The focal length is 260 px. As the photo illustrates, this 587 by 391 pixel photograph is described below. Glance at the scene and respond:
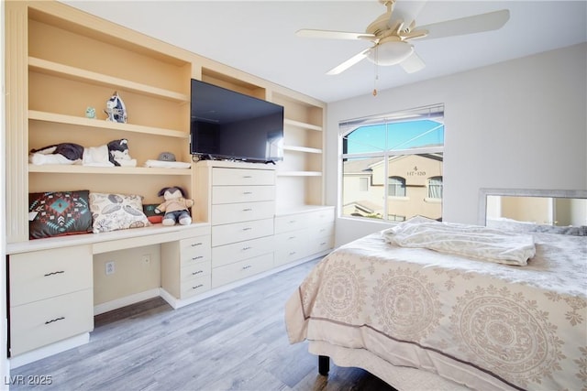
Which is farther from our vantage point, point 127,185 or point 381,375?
point 127,185

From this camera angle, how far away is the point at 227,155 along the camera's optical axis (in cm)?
284

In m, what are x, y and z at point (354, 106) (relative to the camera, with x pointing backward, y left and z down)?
(-4.01, -0.94, -1.37)

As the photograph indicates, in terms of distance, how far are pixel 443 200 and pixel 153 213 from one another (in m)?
3.34

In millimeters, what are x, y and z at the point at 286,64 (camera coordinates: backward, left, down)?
(-2893, 77, -1459)

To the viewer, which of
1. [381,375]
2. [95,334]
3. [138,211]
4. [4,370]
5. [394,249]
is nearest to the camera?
[4,370]

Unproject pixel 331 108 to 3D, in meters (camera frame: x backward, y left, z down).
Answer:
(-4.30, -0.63, -1.44)

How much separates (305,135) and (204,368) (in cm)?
362

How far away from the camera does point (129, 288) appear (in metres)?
2.53

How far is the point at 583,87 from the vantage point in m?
2.43

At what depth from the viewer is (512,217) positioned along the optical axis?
2820mm

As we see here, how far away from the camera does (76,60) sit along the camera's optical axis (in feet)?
7.22

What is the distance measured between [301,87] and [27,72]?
2.74 m

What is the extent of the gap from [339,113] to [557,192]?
2.79 meters

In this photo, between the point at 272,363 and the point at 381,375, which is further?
the point at 272,363

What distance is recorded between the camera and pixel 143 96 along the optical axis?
2.58 meters

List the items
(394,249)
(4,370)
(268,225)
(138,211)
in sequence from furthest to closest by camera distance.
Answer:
(268,225) > (138,211) > (394,249) > (4,370)

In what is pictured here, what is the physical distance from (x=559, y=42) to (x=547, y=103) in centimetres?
54

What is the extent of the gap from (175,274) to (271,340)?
1.14 meters

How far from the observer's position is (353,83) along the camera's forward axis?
3.42 meters

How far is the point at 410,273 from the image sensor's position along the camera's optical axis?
51.4 inches

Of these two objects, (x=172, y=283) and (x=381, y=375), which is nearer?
(x=381, y=375)

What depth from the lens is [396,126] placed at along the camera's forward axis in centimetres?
369
